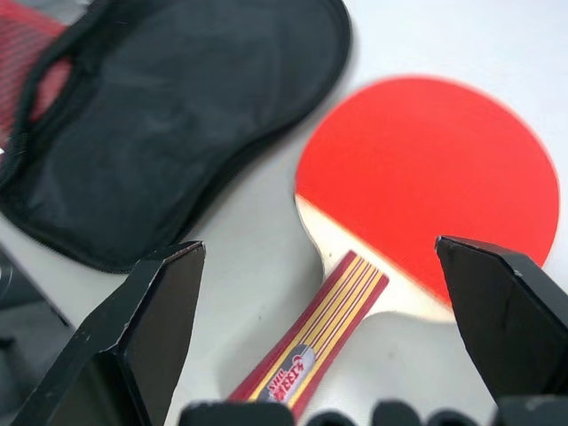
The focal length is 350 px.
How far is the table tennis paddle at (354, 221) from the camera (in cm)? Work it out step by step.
Actual size: about 11.5 cm
Endpoints: (307, 145), (412, 314)
Size in the image = sqrt((412 - 307)^2 + (314 - 145)^2) = 199 px
Depth = focal length * actual size / size in the image = 350 * 11.5 / 199 = 20.2 cm
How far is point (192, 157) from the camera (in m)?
0.216
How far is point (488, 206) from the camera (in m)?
0.208
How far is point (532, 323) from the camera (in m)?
0.065
